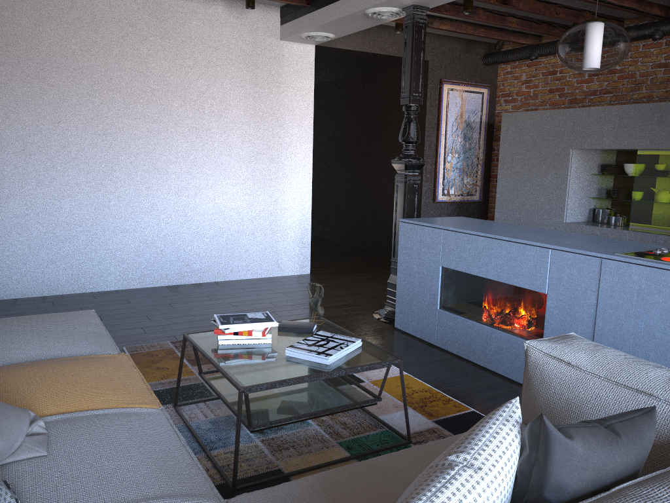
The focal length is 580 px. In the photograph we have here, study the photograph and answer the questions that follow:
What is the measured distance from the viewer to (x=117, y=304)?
4.90 metres

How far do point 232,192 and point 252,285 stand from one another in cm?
95

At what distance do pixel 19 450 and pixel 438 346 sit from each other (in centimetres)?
286

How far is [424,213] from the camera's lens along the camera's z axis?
23.3ft

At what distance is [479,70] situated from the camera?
716 centimetres

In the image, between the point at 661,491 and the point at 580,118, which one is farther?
the point at 580,118

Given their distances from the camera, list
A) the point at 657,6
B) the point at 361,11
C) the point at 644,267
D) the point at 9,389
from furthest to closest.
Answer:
the point at 657,6
the point at 361,11
the point at 644,267
the point at 9,389

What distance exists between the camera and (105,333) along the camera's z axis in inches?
117

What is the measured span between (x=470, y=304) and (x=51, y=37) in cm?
401

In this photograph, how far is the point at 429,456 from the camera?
5.79ft

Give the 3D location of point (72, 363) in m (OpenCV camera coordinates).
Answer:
(-1.08, 0.45, 2.38)

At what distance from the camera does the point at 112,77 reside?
5099 mm

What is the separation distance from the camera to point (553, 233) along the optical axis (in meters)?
3.63

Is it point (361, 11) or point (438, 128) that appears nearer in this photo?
point (361, 11)

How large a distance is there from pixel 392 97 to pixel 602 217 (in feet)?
9.91

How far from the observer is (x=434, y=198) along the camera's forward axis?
7.09 metres

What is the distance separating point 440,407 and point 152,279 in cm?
347

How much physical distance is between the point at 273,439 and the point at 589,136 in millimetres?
4362

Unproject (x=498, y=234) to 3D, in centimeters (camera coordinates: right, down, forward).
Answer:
(99, -13, 352)

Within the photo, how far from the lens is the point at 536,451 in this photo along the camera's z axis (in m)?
1.16

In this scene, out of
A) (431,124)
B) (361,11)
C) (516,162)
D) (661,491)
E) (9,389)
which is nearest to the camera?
(661,491)

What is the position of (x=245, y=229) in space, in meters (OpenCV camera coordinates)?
(-0.92, -0.26, 5.95)

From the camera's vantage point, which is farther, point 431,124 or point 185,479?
point 431,124
